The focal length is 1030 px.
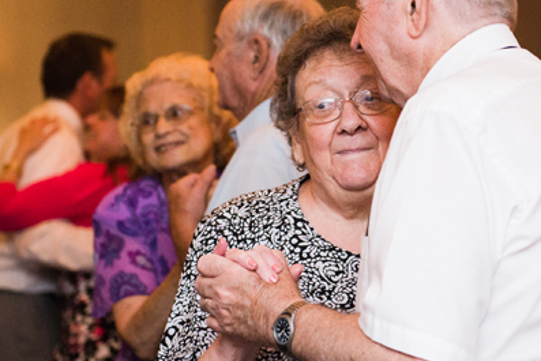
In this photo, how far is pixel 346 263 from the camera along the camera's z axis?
1889 mm

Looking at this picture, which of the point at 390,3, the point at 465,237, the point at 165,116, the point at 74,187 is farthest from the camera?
the point at 74,187

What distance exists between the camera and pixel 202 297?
1.64 m

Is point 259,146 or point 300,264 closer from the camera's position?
point 300,264

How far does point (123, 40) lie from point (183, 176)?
7263 mm

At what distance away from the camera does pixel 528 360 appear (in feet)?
4.53

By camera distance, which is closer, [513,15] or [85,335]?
[513,15]

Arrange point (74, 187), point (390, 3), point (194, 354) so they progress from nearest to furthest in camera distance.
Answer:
point (390, 3) < point (194, 354) < point (74, 187)

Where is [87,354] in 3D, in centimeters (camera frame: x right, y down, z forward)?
(-57, 54, 328)

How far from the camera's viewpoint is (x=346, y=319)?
1.42 m

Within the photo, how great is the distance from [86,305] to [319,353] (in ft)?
6.76

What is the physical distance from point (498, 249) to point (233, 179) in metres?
1.20

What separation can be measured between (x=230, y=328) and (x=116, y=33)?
873 cm

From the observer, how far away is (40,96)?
34.8 ft

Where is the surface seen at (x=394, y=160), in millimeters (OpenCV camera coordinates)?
(170, -28, 1398)

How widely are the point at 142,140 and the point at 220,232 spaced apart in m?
1.15

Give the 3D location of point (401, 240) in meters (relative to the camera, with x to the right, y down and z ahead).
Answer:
(0.17, 0.08, 1.32)

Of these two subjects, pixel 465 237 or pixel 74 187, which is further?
pixel 74 187

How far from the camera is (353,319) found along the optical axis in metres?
1.41

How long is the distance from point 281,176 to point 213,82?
0.77m

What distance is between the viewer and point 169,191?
8.60ft

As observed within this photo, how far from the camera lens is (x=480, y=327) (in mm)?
1386

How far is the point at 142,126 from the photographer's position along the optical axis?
3056 millimetres
